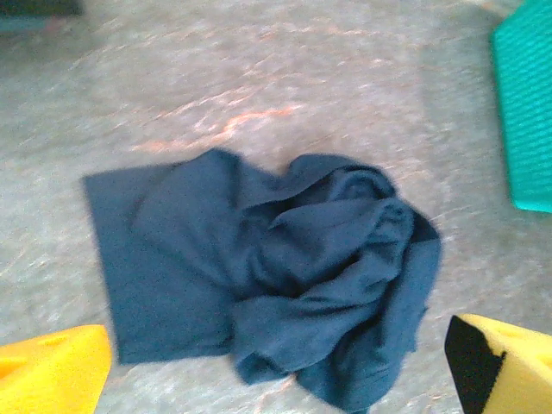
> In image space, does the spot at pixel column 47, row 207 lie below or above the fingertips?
Above
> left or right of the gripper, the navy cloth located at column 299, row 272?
right
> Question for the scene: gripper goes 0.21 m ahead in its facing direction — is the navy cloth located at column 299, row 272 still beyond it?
No
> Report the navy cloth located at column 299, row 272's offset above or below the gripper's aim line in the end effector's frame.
Down: 0.099 m
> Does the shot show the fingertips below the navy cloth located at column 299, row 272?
Yes
